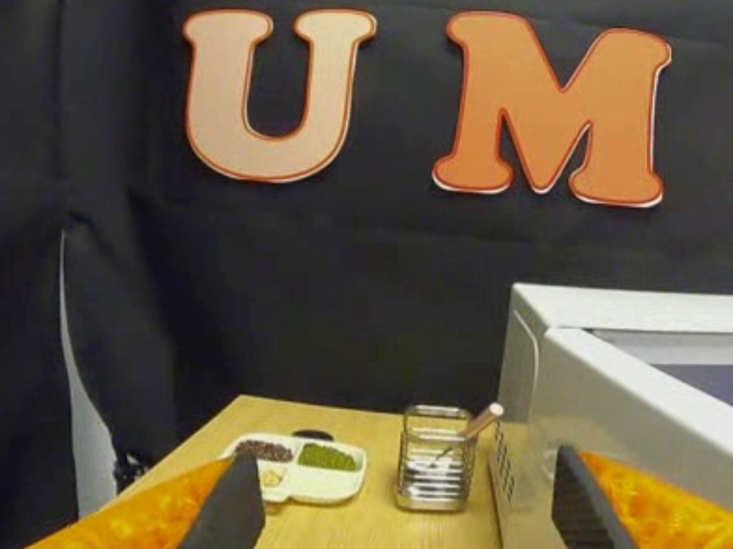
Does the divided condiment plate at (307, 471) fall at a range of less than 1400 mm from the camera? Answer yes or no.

Yes

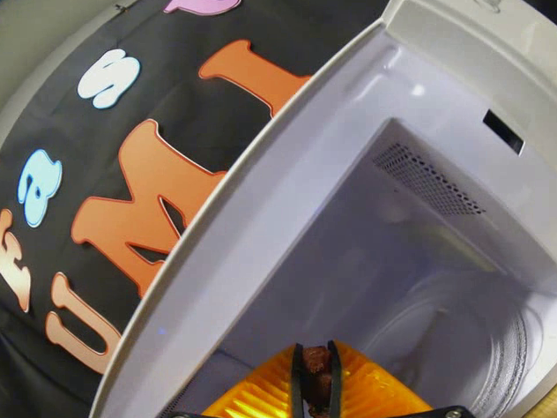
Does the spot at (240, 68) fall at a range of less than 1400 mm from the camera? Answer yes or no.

Yes

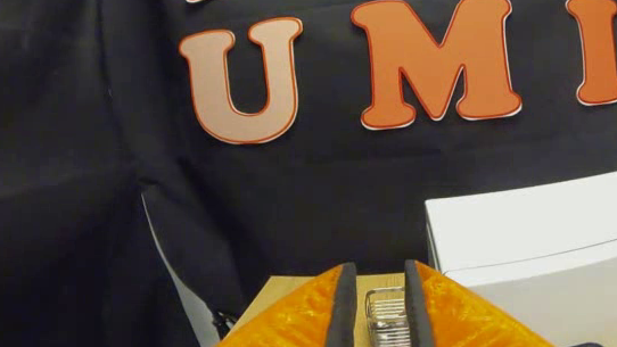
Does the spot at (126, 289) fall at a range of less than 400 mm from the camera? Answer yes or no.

No

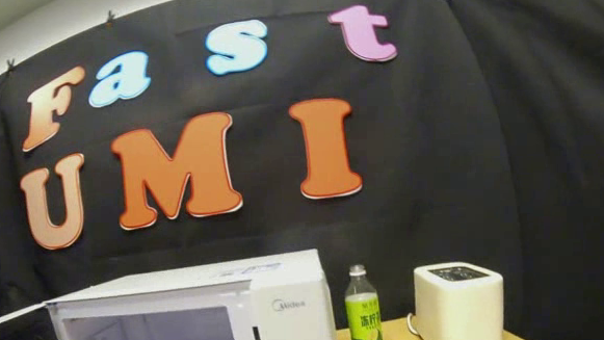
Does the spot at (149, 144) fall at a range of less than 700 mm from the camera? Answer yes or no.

No

